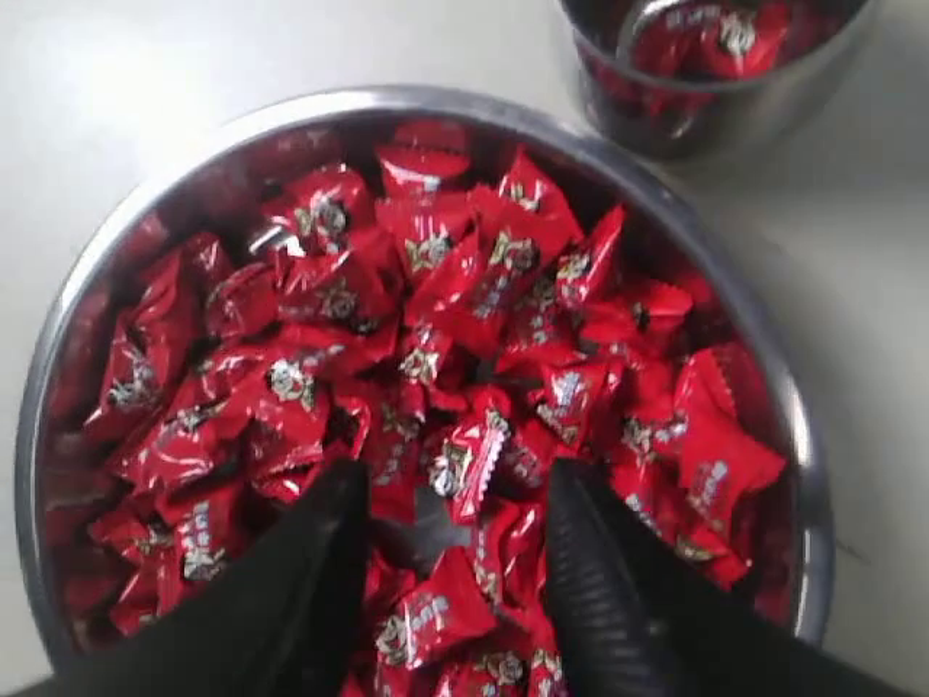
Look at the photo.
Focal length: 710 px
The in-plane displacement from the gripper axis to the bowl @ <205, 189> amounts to 7.8cm left and 3.1cm up.
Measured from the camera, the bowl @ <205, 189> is 22.3cm away.
